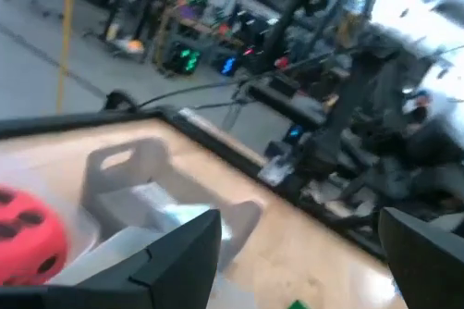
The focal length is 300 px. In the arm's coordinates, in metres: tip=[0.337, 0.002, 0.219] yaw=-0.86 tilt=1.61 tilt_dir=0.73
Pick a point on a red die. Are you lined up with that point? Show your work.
Red die: pixel (15, 231)
Going straight down, the gripper lands: below the image
Gap right in the image ≈ -0.134 m
Gap up in the image ≈ 0.081 m
Image right, in the arm's axes = (cos(yaw), sin(yaw)) = (cos(-0.86), sin(-0.86)) = (0.652, -0.758)
Image up, in the arm's axes = (-sin(yaw), cos(yaw)) = (0.758, 0.652)
Move = gap right · image right + gap up · image up = -0.134 · (0.652, -0.758) + 0.081 · (0.758, 0.652) = (-0.026, 0.154) m
New position = tip + move = (0.337, 0.002) + (-0.026, 0.154) = (0.311, 0.156) m
Length of the move = √((-0.026)² + 0.154²) = 0.156 m
Lined up (within 0.02 m)? 0.156 ≥ 0.02, so no
